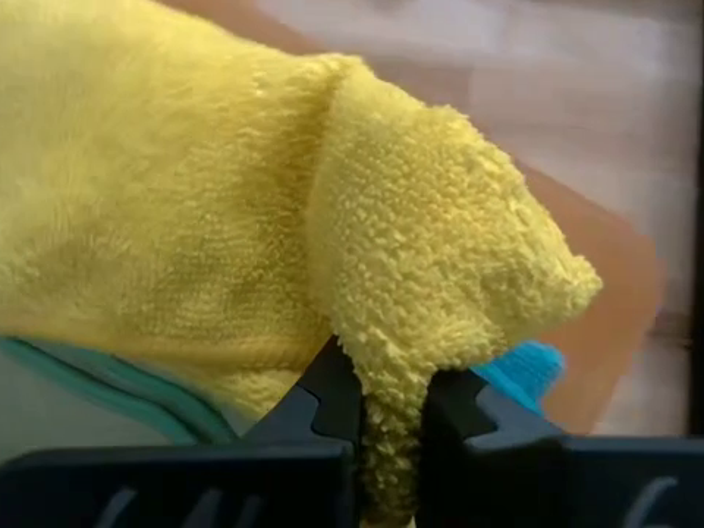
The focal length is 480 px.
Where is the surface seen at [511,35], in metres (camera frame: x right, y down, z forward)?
(0.072, -0.104, 0.218)

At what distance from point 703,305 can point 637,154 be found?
6.8cm

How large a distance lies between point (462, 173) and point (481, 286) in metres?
0.021

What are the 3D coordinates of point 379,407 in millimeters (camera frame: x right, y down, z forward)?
(4, 23, 75)

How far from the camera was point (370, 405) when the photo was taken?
0.075 meters

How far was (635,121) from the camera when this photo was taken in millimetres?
211

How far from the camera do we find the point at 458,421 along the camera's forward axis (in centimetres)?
6.4

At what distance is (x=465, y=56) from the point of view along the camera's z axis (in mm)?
215

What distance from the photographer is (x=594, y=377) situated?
191 millimetres

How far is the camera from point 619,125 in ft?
0.692

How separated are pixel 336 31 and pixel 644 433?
0.698 ft

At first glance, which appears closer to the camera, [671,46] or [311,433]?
[311,433]

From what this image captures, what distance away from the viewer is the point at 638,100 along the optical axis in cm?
21.3

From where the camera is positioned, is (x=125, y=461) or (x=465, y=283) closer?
(x=125, y=461)

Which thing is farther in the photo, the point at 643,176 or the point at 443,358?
the point at 643,176

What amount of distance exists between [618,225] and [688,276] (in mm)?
35

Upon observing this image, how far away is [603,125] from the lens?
0.692 ft
